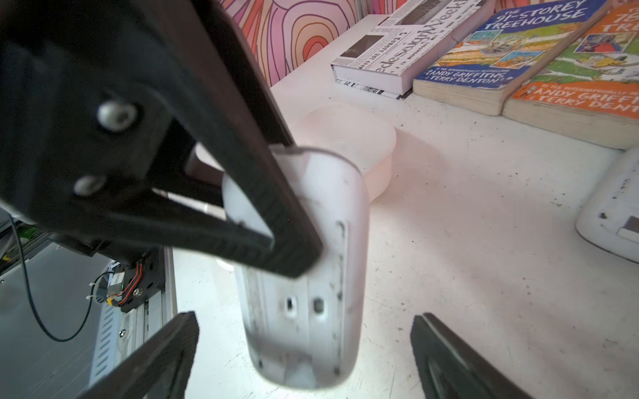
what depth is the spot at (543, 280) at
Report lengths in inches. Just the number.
7.2

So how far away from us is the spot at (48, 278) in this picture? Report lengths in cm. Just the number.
48.2

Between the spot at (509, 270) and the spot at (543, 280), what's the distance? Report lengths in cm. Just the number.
2.1

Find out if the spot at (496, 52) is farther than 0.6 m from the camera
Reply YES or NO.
NO.

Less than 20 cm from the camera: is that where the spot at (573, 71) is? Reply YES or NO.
NO.

